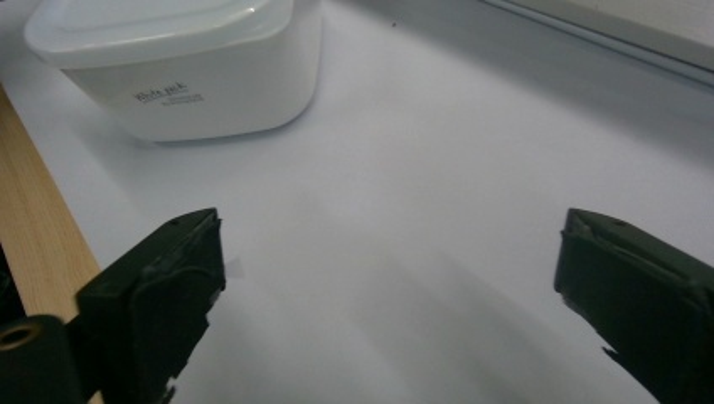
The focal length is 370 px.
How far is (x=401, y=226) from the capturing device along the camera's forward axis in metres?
0.15

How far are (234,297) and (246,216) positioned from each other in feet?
0.12

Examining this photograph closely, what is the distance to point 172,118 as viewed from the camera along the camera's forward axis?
0.17 meters

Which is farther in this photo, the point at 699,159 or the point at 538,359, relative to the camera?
the point at 699,159

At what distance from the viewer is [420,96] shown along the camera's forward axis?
182mm

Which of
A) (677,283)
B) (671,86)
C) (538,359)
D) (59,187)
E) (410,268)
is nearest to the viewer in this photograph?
(677,283)

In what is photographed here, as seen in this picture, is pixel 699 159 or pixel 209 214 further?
pixel 699 159

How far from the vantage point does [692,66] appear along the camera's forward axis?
15.7 centimetres

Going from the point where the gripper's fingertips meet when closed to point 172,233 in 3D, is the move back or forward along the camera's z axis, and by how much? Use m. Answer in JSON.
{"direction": "back", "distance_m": 0.035}

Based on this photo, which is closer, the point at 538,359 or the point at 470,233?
the point at 538,359

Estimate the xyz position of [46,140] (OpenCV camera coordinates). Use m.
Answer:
(-0.177, -0.035, 0.208)

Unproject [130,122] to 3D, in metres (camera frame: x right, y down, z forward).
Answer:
(-0.106, -0.037, 0.170)

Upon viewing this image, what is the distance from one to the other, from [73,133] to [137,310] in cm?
20.1

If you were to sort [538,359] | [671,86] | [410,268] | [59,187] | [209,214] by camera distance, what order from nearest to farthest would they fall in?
[209,214] < [538,359] < [410,268] < [671,86] < [59,187]

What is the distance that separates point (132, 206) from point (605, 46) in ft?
0.79

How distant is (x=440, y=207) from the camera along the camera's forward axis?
0.15 metres

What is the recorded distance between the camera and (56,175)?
0.632ft

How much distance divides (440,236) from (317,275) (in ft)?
0.17

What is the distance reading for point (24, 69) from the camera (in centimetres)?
24.6

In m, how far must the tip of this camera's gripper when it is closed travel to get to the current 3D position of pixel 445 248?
0.04

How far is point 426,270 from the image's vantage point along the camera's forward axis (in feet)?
0.46

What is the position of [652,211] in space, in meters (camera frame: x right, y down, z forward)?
(0.112, 0.004, 0.137)

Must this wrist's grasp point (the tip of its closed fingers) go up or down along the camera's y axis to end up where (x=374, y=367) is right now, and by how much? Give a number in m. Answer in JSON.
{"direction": "down", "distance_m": 0.050}

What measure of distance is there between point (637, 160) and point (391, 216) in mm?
102

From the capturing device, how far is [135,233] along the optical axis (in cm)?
16.7

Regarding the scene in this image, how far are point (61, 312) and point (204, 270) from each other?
0.12 m

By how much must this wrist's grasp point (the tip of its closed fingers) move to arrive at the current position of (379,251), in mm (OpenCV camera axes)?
(0, 13, 33)
